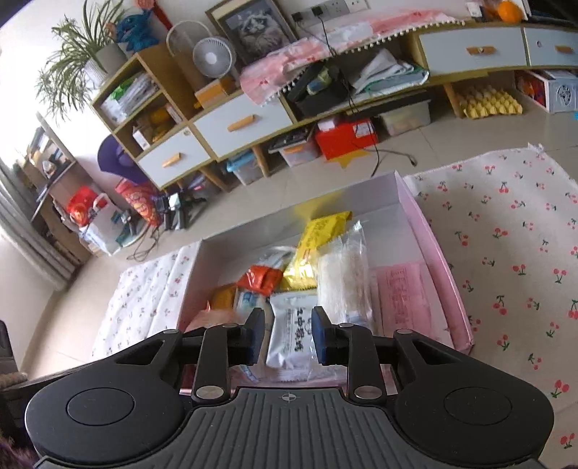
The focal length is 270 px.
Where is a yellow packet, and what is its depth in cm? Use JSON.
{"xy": [320, 232], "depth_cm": 26.3}
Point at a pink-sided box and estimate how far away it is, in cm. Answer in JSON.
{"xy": [396, 228], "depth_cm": 26.7}
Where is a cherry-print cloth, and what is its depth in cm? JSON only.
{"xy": [500, 214], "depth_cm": 21.1}
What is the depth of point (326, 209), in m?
0.298
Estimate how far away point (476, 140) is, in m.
0.720
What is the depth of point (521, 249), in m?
0.178
